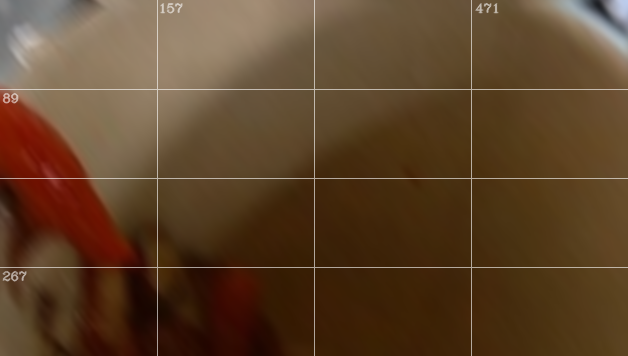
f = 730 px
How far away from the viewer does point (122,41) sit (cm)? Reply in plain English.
9.3 cm.

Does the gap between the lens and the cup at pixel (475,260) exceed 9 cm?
yes

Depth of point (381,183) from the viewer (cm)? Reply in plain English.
14.1 cm.

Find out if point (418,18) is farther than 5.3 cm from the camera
yes

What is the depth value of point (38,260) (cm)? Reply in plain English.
Somewhere near 8.0 cm.

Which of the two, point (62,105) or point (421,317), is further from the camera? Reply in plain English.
Point (421,317) lies farther out.

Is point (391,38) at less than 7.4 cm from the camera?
no

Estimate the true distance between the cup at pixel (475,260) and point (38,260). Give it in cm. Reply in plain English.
About 8.3 cm apart.

